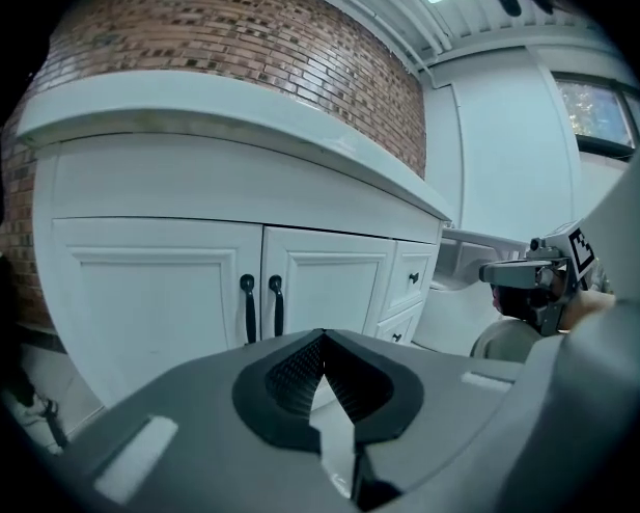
sensor-to-spot at pixel (294, 134) distance:
13.6 cm
straight-line distance the handles seen at (251, 307) to the spot at pixel (458, 188):
166.8 cm
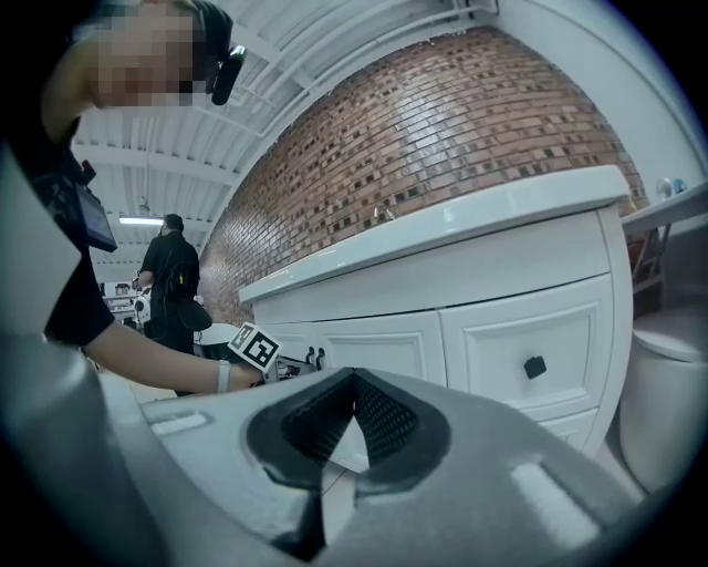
sensor-to-spot at pixel (468, 371) distance:
21.8 cm
straight-line distance the spot at pixel (372, 182) to the spot at pixel (436, 409):
96.3 cm
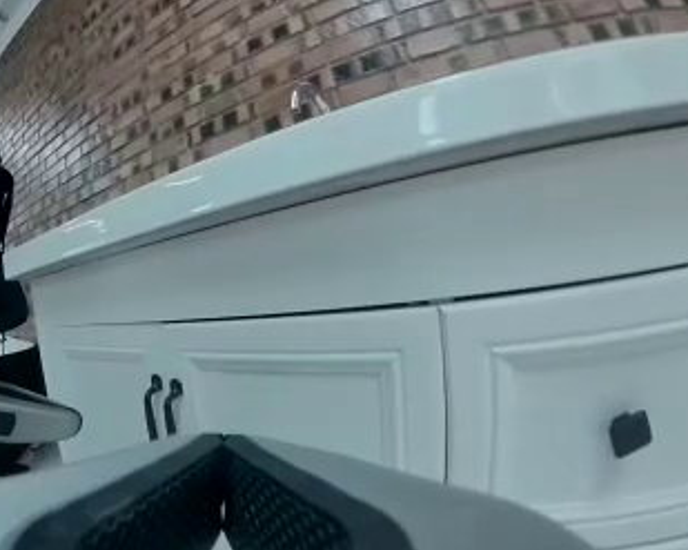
sensor-to-spot at pixel (239, 87) distance:
79.5 cm
straight-line distance the spot at pixel (470, 442) to the spot at pixel (433, 159):
20.8 cm
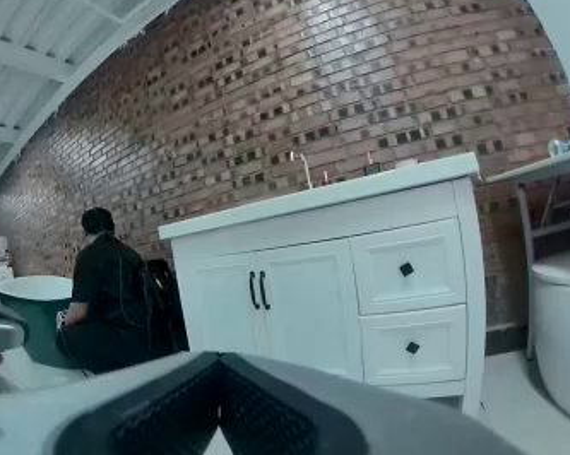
sensor-to-cabinet seen at (288, 300) distance:
79.7 cm
straight-line distance the cabinet seen at (288, 300) to the spot at pixel (172, 14):
204.7 cm
